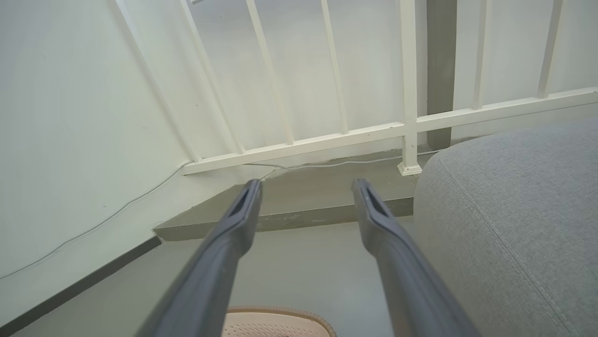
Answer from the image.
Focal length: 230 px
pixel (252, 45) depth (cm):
85.8
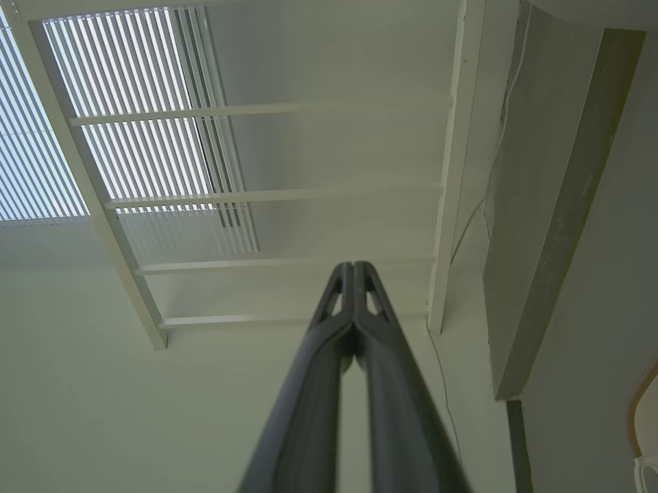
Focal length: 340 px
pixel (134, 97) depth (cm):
77.5
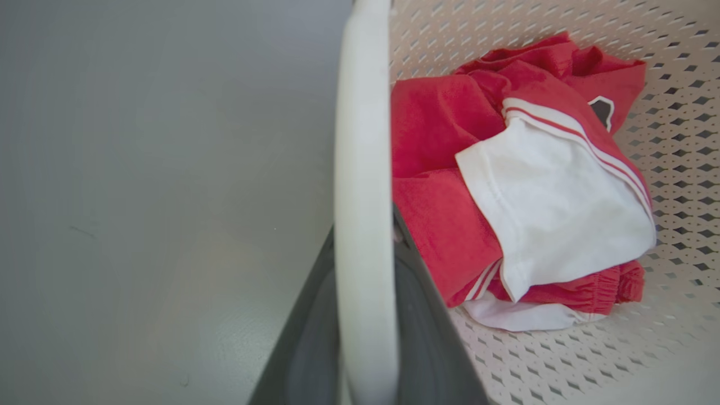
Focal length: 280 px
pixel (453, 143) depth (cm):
15.6
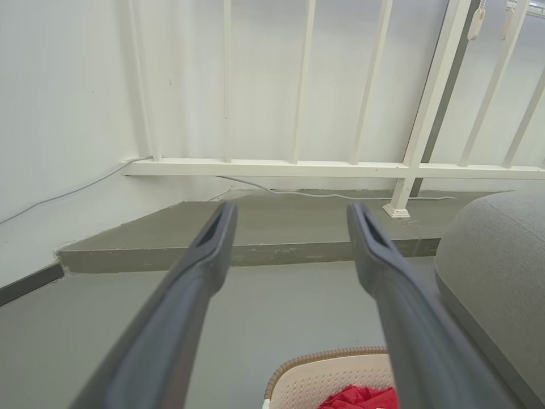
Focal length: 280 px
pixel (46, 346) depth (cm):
55.4
